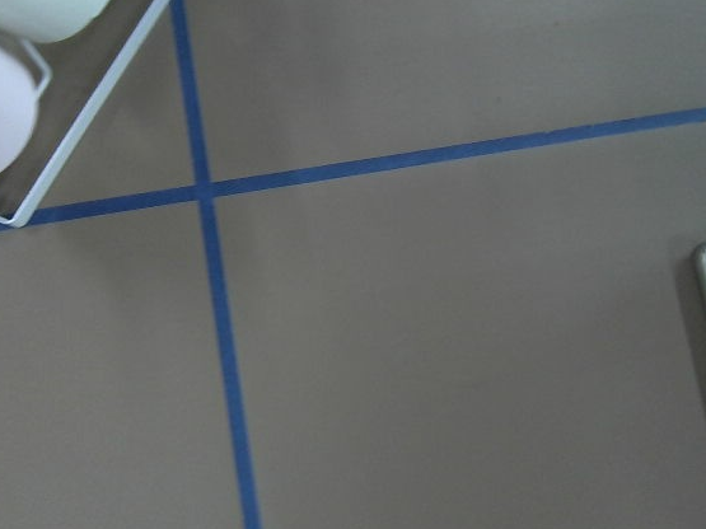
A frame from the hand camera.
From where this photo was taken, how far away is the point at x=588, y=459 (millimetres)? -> 383 millimetres
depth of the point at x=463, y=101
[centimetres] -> 40.2 centimetres
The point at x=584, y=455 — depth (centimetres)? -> 38.3 centimetres
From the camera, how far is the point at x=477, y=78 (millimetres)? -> 405 millimetres
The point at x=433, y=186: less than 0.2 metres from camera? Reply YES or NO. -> NO
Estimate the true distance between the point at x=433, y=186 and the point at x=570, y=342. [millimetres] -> 138 millimetres
